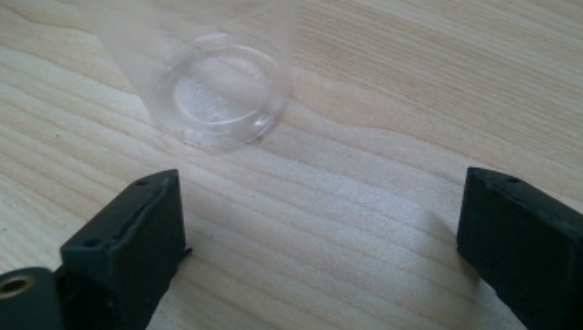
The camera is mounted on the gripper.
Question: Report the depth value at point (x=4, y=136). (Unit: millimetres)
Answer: 119 mm, roughly.

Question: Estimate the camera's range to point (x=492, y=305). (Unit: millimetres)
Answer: I'd estimate 94 mm.

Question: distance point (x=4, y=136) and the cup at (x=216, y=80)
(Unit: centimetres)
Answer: They're about 7.4 cm apart.

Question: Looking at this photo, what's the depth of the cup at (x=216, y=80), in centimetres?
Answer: Its depth is about 11.5 cm.

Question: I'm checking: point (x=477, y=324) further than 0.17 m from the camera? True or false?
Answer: false

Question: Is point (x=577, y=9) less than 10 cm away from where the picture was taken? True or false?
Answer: false

